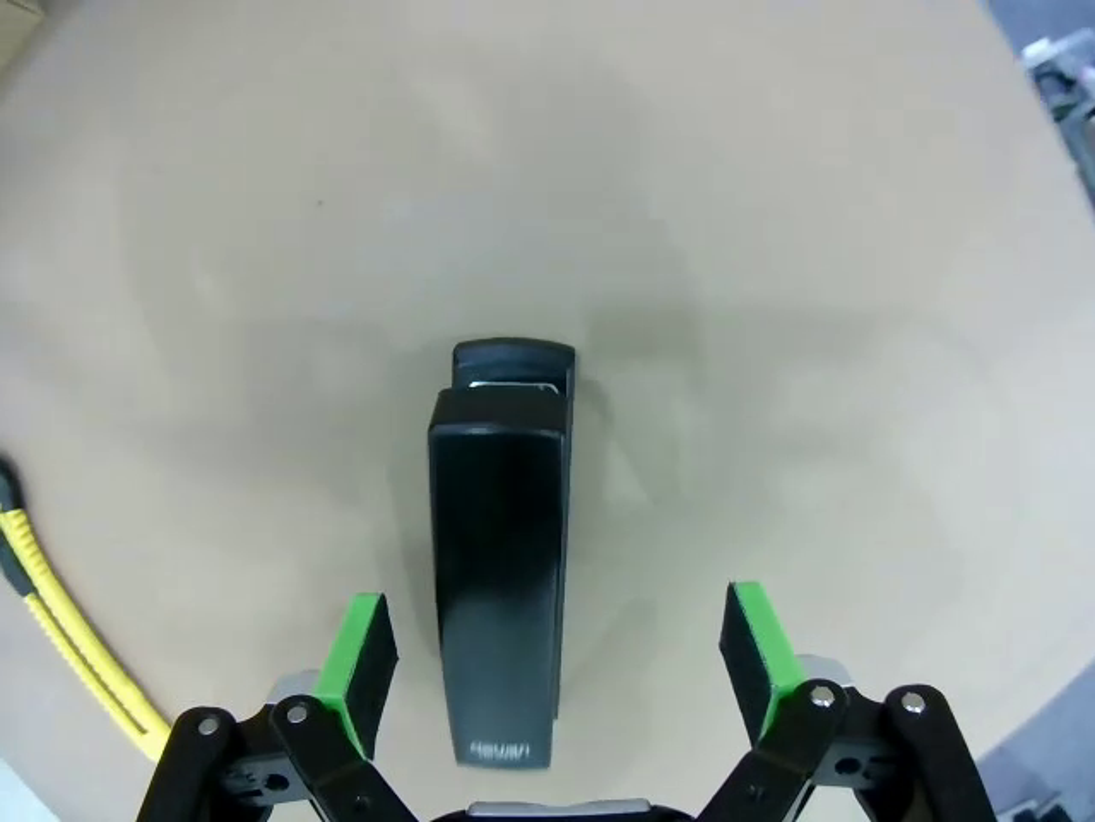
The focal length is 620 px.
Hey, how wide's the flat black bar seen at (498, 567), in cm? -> 2.7 cm.
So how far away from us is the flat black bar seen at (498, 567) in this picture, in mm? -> 125 mm.
